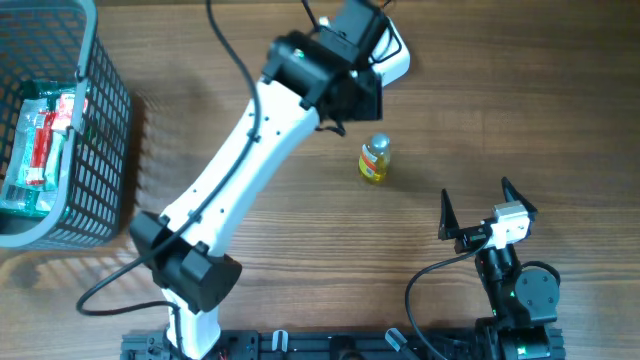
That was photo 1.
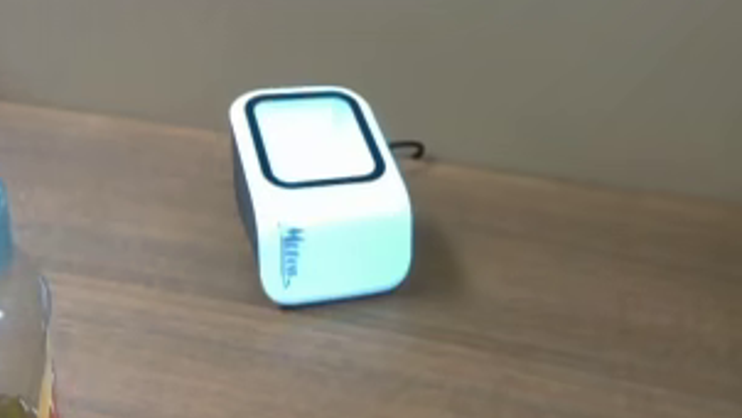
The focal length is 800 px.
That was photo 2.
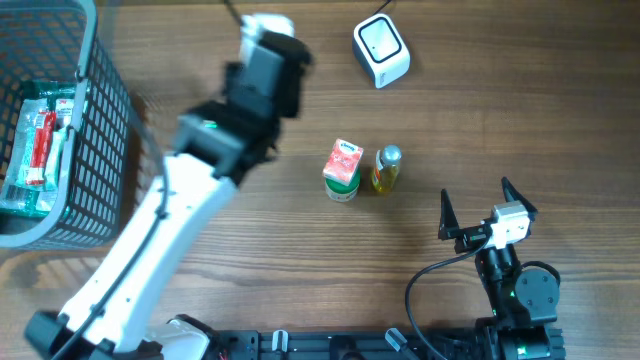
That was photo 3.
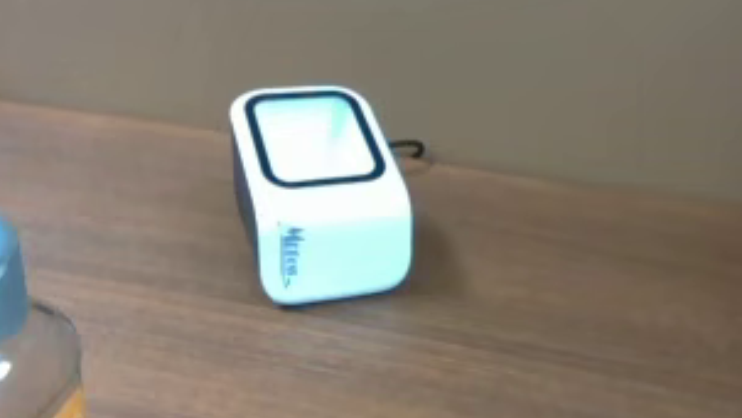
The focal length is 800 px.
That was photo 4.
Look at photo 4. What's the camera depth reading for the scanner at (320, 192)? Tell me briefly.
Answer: Maybe 446 millimeters.
